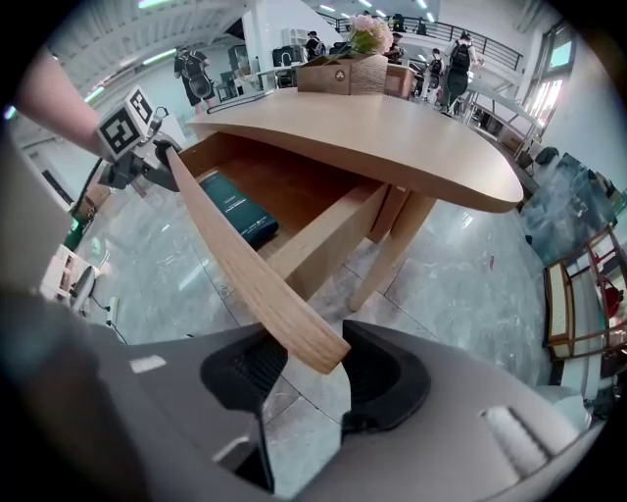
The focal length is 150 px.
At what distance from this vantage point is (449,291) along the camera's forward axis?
0.437 m

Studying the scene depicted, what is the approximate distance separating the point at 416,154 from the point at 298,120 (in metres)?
0.108

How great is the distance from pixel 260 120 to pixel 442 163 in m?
0.178

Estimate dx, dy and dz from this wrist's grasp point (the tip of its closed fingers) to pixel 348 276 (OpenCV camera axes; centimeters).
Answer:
(11.8, 4.3, 38.9)

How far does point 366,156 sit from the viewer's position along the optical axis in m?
0.074

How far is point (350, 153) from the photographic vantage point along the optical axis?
78 millimetres

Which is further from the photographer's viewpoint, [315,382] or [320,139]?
[315,382]

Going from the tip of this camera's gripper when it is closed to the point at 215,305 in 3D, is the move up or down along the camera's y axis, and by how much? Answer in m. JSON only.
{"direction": "down", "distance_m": 0.152}

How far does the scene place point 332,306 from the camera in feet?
1.463

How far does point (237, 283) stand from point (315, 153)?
0.317 feet

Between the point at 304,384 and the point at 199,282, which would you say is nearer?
the point at 304,384

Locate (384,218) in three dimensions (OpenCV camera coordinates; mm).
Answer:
(76, -33, 154)

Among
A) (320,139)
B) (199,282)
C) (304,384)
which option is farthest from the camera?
(199,282)

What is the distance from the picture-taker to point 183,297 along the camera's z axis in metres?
0.458

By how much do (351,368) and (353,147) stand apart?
0.137m

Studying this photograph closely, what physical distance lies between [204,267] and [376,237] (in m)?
0.646

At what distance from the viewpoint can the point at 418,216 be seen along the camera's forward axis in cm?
14.0

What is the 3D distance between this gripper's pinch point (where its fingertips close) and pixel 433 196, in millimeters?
121

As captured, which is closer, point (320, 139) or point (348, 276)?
point (320, 139)

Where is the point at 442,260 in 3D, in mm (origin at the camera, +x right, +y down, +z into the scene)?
(527, 51, 504)

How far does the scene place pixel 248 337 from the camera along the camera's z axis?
2.44 inches

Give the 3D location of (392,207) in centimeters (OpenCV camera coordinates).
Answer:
(7.8, -4.2, 13.8)

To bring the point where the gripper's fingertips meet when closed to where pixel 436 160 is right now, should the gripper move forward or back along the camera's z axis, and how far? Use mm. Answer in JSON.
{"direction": "back", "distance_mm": 34}

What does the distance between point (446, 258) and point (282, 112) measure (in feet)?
2.391

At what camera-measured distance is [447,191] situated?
68mm

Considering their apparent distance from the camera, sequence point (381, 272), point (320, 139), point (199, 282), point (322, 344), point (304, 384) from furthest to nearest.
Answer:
1. point (199, 282)
2. point (304, 384)
3. point (381, 272)
4. point (320, 139)
5. point (322, 344)

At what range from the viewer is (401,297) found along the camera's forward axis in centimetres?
44.6
